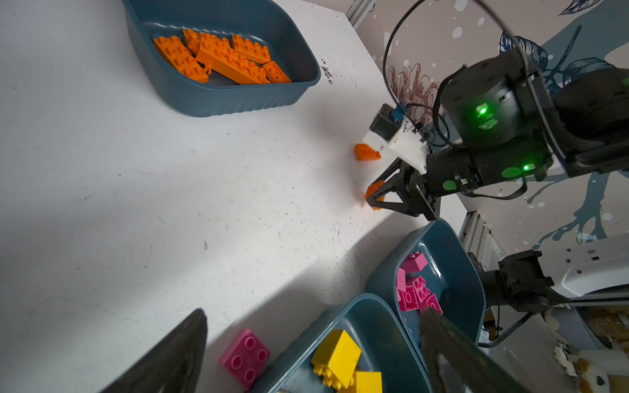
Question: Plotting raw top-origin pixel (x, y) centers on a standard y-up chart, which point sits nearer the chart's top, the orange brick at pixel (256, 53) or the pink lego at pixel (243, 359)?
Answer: the pink lego

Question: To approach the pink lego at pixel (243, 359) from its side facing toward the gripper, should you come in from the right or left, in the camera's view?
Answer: right

